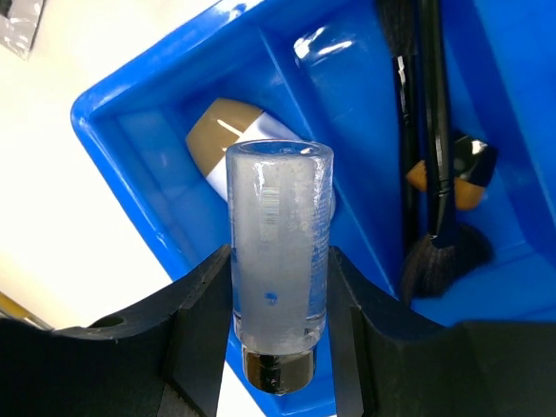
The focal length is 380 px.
What's the z-distance of the spot at column 416, row 188 from the camera? ~21.6 centimetres
What's the z-distance of the spot at column 69, row 260 from the camera? ~30.4 centimetres
What's the z-distance of the spot at column 228, row 68 from the camera? ~20.5 centimetres
What's the z-distance of the spot at column 131, row 236 from the camera? ~28.5 centimetres
What's the z-distance of the spot at column 430, row 324 from the camera? ~7.1 centimetres
